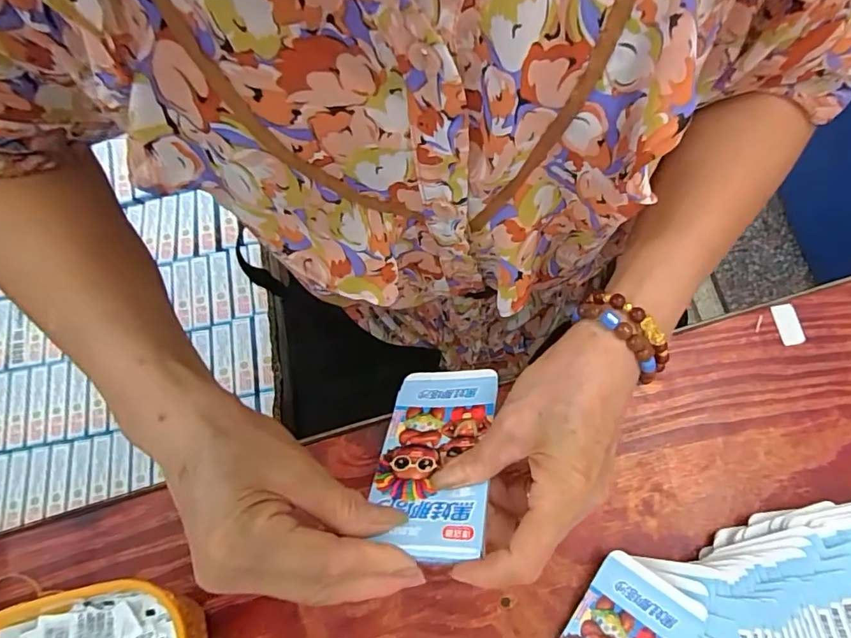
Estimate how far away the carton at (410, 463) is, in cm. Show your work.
Edge pixels: (445, 370), (427, 564)
Real span ~ 11.4 cm
Apparent span = sqrt((445 - 427)**2 + (564 - 370)**2) = 195 px
Focal length ~ 490 px
Depth = focal length * real span / apparent span = 490 * 11.4 / 195 = 28.6 cm
